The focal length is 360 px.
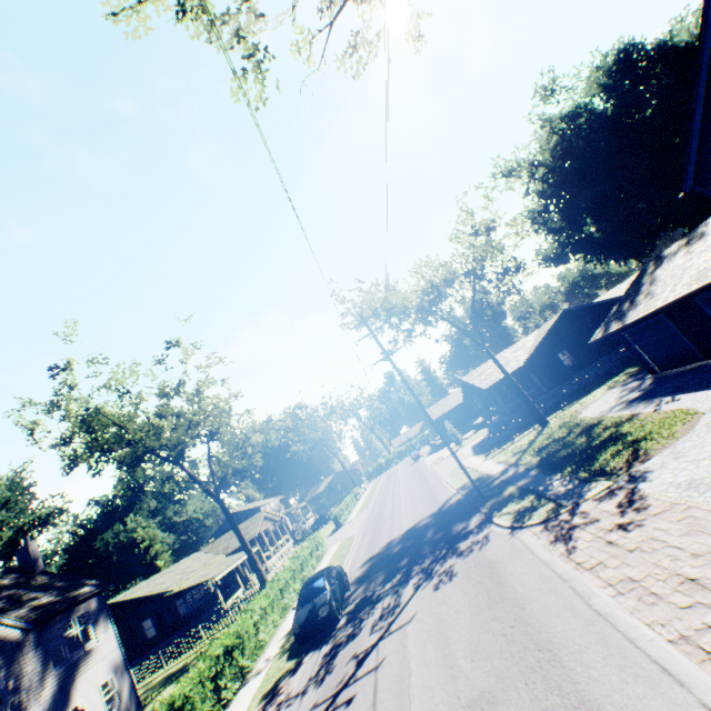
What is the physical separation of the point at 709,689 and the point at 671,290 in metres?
17.5

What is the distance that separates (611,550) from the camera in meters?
8.42

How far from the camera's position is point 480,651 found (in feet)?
26.2

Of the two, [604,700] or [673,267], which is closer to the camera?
[604,700]

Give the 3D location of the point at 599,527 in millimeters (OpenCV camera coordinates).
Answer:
(6602, 4647, 9625)

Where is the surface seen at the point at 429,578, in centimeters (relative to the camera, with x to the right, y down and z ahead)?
(277, 836, 1334)

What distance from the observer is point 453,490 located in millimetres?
24594

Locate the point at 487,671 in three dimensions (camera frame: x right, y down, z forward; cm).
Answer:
(271, 650, 731)

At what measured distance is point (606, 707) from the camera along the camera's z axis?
5.26 metres

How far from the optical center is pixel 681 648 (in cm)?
538

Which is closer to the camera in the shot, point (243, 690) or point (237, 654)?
point (243, 690)

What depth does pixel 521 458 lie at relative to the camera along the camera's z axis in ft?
71.0

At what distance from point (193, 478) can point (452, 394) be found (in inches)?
1903

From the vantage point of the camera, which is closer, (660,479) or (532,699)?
(532,699)

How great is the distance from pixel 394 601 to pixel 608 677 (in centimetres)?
897

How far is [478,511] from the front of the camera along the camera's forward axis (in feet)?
56.5

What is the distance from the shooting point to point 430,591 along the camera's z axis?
12.2 metres

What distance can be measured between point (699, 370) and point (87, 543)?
91.5 meters

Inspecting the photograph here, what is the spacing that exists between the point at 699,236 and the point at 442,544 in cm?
2024

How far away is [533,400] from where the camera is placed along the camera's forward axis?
34938 millimetres

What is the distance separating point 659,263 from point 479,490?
675 inches

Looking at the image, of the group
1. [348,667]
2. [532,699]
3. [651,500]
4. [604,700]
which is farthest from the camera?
[348,667]

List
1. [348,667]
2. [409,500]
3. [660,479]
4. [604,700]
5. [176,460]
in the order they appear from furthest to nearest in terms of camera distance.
[409,500], [176,460], [348,667], [660,479], [604,700]
